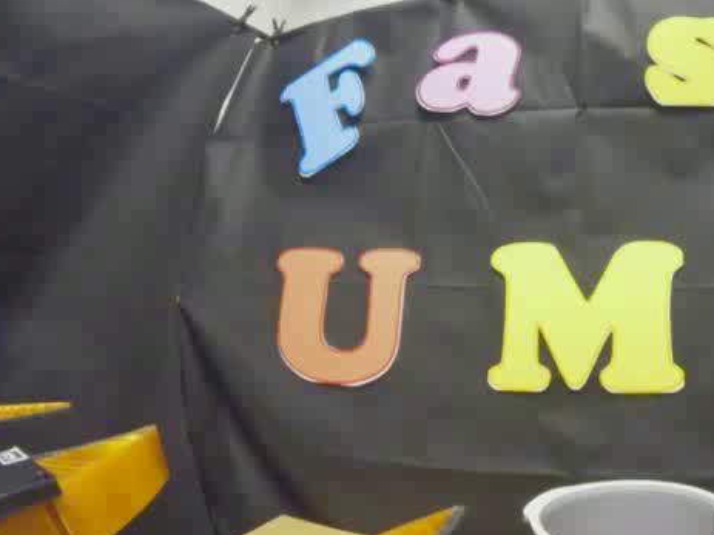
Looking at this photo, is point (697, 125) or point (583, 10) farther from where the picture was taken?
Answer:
point (583, 10)
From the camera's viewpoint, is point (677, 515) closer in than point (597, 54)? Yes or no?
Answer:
yes
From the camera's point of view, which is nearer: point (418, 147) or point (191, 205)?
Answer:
point (418, 147)
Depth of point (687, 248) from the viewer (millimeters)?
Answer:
683 mm
